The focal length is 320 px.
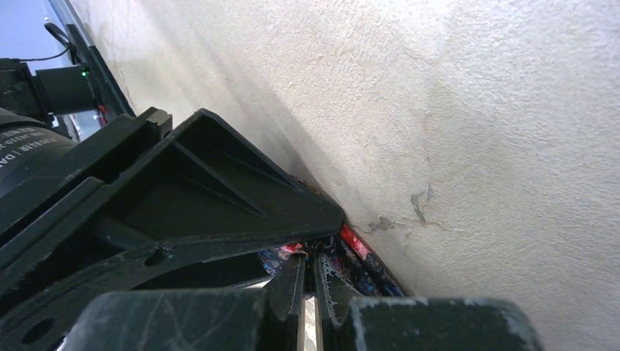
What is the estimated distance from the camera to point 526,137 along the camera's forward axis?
8.2cm

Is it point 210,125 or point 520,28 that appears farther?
point 210,125

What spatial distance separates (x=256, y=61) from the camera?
6.37 inches

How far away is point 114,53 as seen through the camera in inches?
14.54

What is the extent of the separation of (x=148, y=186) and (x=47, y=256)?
0.124ft

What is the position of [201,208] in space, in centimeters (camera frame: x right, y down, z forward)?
(-4.4, 1.1, 12.3)

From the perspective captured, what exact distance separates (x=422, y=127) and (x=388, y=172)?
0.078 ft

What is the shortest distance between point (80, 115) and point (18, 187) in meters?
0.468

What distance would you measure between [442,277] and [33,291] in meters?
0.130

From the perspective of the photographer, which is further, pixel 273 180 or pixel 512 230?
pixel 273 180

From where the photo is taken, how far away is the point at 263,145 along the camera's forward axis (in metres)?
0.185

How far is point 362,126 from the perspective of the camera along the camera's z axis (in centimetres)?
12.4

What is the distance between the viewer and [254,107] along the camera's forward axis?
179mm

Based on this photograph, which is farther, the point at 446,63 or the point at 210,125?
the point at 210,125

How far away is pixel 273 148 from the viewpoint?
0.178 metres

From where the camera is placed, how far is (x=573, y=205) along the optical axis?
8.0 centimetres

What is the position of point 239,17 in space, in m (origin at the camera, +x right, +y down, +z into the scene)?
(-0.039, -0.082, 0.160)
